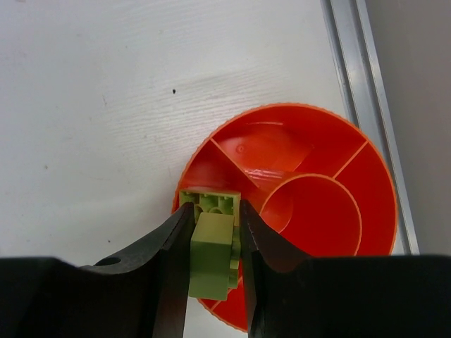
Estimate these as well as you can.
With the gripper as reference, the orange divided bowl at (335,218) sits to the right.
The approach depth from the fingertips to the orange divided bowl is about 0.011 m.
